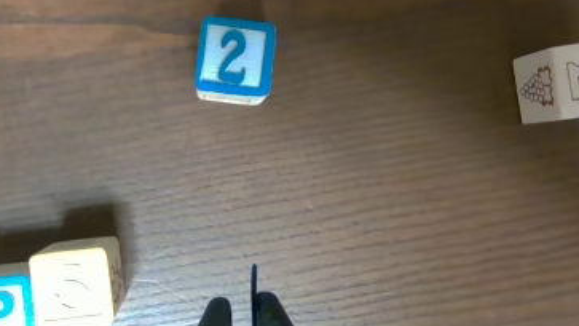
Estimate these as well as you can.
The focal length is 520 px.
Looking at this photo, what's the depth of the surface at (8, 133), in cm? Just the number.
21.7
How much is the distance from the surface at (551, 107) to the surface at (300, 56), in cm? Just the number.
10.8
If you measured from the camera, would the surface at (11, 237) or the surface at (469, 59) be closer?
surface at (11, 237)
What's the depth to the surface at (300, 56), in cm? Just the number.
23.7
